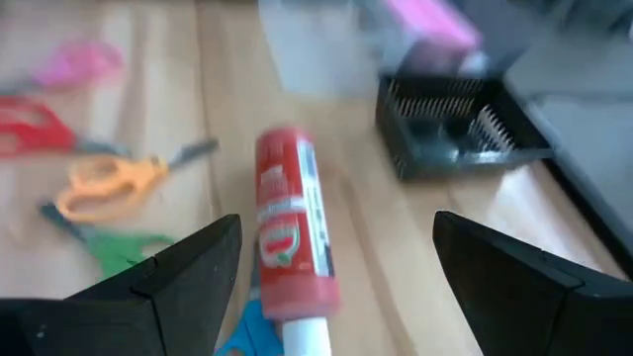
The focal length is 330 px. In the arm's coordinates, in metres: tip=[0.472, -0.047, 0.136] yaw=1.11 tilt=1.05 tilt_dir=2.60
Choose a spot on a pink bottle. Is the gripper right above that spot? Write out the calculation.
Pink bottle: pixel (300, 286)
Going straight down, the gripper lands at: (309, 320)
Error right in the picture ≈ -0.007 m
Error up in the picture ≈ 0.016 m
Picture right, in the arm's axes = (cos(yaw), sin(yaw)) = (cos(1.11), sin(1.11)) = (0.445, 0.896)
Picture up, in the arm's axes = (-sin(yaw), cos(yaw)) = (-0.896, 0.445)
Move = error right * picture right + error up * picture up = -0.007 * (0.445, 0.896) + 0.016 * (-0.896, 0.445) = (-0.017, 0.001) m
New position = tip + move = (0.472, -0.047) + (-0.017, 0.001) = (0.455, -0.046) m
Distance to move = sqrt((-0.017)^2 + 0.001^2) = 0.017 m
Lined up (within 0.02 m)? 0.017 < 0.02, so yes
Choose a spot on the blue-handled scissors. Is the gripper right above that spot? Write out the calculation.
Blue-handled scissors: pixel (253, 339)
Going straight down, the gripper lands at: (309, 320)
Error right in the picture ≈ -0.032 m
Error up in the picture ≈ -0.005 m
Picture right, in the arm's axes = (cos(yaw), sin(yaw)) = (cos(1.11), sin(1.11)) = (0.445, 0.896)
Picture up, in the arm's axes = (-sin(yaw), cos(yaw)) = (-0.896, 0.445)
Move = error right * picture right + error up * picture up = -0.032 * (0.445, 0.896) + (-0.005) * (-0.896, 0.445) = (-0.010, -0.031) m
New position = tip + move = (0.472, -0.047) + (-0.010, -0.031) = (0.462, -0.078) m
Distance to move = sqrt((-0.010)^2 + (-0.031)^2) = 0.033 m
Lined up (within 0.02 m)? 0.033 >= 0.02, so no
